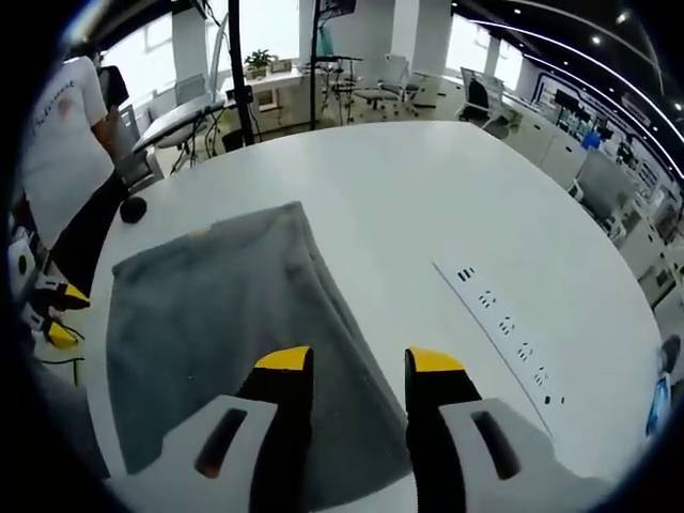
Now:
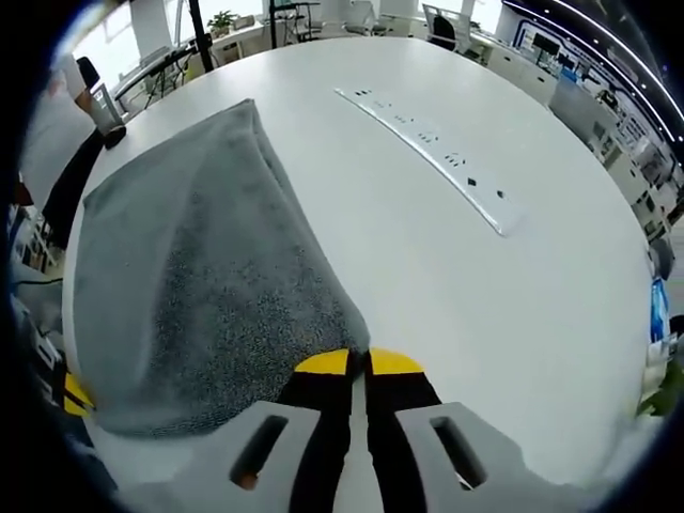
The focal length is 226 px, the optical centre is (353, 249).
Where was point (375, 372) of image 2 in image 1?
on the gripper
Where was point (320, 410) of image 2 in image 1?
on the gripper
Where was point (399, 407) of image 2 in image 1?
on the gripper
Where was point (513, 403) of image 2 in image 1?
out of view
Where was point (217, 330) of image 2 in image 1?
out of view
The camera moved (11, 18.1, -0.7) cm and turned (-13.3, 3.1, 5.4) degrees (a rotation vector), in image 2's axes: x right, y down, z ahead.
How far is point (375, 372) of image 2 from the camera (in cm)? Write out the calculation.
In image 1: it moves with the camera, so can't triangulate
Depth by eye ≈ 8.6 cm
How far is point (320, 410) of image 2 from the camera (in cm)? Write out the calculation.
In image 1: it moves with the camera, so can't triangulate
Depth by eye ≈ 6.0 cm
